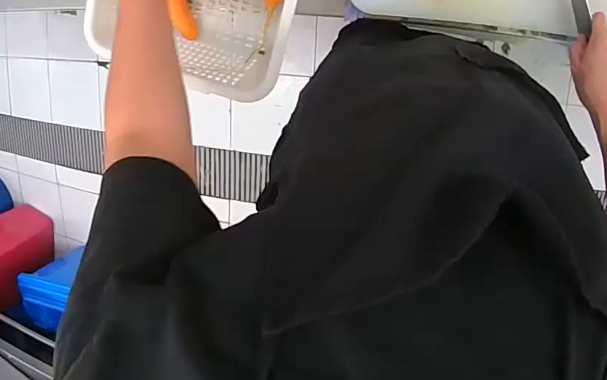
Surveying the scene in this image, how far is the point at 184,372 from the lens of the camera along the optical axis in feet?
0.67

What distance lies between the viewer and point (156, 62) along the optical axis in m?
0.43

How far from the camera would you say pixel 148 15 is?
1.423 ft

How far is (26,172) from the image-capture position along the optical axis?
83.94 inches

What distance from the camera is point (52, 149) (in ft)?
6.67

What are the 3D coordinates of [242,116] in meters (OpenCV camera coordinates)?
(-0.228, -0.275, 1.661)

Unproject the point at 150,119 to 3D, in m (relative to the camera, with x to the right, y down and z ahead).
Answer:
(-0.151, -0.067, 0.419)

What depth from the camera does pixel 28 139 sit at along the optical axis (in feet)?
6.75

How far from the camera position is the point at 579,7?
0.47 metres

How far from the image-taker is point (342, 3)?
58.7 centimetres

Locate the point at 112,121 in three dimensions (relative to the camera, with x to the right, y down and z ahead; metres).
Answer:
(-0.192, -0.065, 0.418)

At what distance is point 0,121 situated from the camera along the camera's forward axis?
6.702ft
